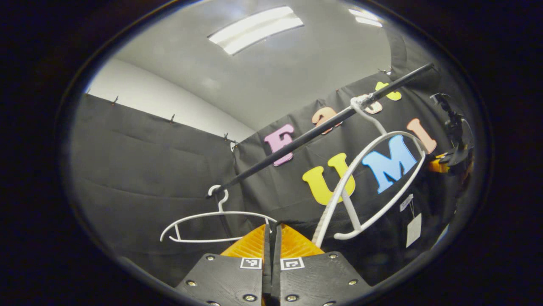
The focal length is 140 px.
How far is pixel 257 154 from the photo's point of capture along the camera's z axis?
1156 mm

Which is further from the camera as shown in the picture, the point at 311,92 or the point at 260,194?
the point at 311,92

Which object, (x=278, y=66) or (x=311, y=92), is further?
(x=311, y=92)

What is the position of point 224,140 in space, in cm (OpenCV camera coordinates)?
(-47.5, -15.7, 133.3)

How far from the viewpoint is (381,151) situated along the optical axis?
664mm

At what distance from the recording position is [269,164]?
301 mm

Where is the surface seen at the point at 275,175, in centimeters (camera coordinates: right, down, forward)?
(3.9, 18.0, 102.0)

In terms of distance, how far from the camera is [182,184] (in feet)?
2.376

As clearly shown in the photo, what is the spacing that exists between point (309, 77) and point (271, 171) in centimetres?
182.8

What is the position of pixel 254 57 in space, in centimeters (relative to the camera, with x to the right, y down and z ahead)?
(-22.6, -151.1, 140.1)

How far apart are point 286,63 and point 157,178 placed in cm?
213.7

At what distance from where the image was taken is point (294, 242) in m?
0.094

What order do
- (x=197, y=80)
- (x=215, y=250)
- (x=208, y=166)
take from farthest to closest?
(x=197, y=80) → (x=208, y=166) → (x=215, y=250)

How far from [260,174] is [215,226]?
582mm

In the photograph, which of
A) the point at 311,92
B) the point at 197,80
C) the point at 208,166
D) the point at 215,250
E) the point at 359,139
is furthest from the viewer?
the point at 311,92

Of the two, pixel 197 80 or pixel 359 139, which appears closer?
pixel 359 139

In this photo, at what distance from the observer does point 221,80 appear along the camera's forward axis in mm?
1620

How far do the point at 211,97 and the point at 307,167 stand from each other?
1886mm

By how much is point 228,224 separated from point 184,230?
30.9 cm

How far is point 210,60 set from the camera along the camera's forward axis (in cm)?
126.8

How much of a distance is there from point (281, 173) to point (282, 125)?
0.454m

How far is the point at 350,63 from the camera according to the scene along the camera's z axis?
1472 mm

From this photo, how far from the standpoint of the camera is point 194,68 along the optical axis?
1.296 metres
